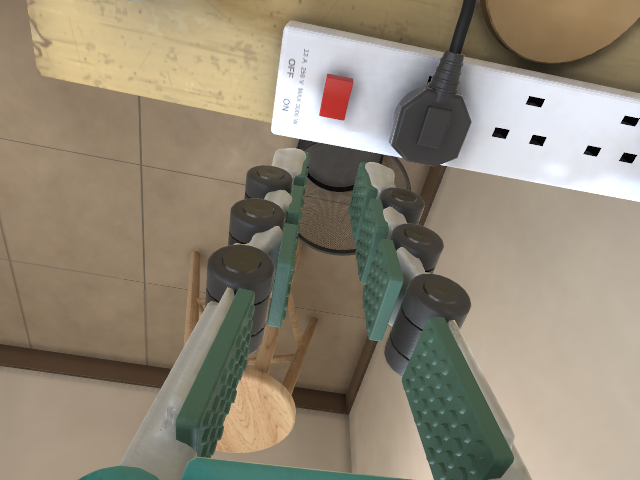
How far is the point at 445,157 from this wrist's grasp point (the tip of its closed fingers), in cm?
9.7

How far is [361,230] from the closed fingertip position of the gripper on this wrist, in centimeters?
1.7

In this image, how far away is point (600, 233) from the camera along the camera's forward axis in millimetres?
482

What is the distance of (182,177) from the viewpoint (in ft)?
3.644

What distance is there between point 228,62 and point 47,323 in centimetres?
150.0

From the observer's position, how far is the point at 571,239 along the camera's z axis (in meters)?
0.529

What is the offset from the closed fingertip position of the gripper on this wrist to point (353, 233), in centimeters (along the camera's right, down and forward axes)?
(0.8, 1.0, 0.3)

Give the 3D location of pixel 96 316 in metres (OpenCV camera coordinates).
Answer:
(-0.741, 0.254, 1.387)

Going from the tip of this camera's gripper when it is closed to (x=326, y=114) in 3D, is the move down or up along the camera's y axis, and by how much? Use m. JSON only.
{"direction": "up", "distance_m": 0.055}

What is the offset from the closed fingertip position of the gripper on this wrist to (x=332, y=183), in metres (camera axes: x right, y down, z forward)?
(0.029, -0.138, 0.960)

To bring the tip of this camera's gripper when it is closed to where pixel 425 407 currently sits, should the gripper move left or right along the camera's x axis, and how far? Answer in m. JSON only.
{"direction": "right", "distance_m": 0.018}

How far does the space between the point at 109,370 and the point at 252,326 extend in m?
1.606

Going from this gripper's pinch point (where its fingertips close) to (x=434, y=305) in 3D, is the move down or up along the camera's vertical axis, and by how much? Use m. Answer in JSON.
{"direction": "down", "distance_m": 0.027}

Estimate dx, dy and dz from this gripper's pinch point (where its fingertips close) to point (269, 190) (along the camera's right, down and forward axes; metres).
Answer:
(-0.019, -0.003, -0.020)

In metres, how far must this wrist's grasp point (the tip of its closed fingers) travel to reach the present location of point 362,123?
0.098

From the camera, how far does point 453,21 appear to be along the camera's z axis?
0.230 m

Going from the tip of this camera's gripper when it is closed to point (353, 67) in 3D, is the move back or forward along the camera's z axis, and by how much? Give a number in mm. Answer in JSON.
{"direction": "forward", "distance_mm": 66}

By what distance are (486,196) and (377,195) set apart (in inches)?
27.48

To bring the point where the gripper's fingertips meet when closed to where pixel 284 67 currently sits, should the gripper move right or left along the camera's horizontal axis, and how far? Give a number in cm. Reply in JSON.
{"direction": "left", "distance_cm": 2.2}

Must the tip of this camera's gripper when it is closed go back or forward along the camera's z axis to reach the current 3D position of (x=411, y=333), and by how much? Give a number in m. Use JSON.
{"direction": "back", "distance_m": 0.052}
